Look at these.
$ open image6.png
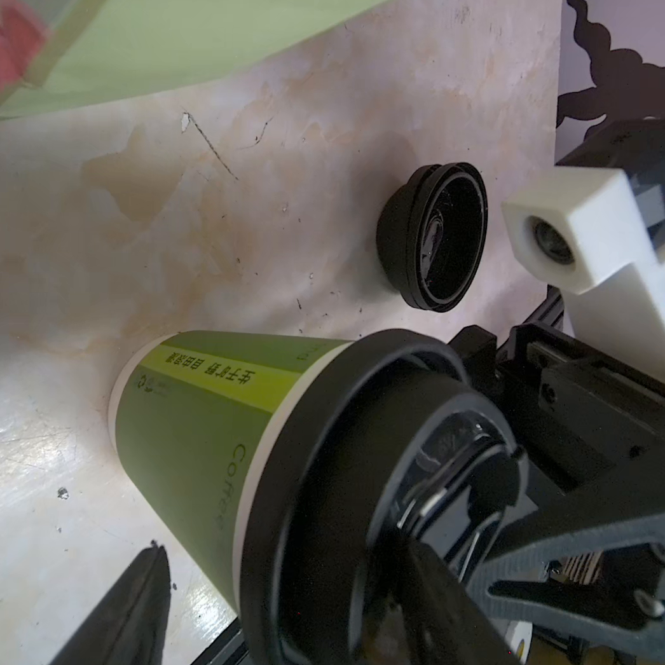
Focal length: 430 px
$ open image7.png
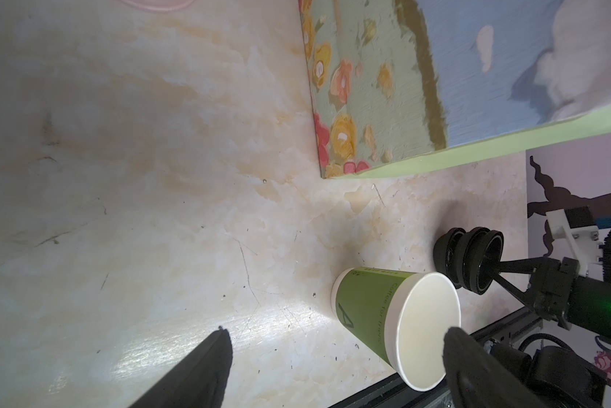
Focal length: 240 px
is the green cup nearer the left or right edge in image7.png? Right
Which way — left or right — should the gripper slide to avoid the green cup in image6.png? Right
